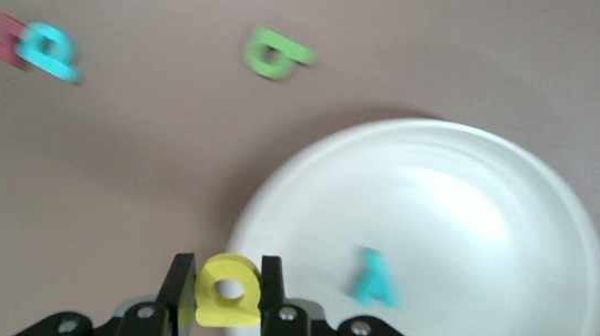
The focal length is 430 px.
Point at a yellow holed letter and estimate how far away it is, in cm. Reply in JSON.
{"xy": [217, 312], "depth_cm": 15.4}
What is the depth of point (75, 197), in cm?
26.1
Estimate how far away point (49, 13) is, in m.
0.247
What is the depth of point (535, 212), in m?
0.232
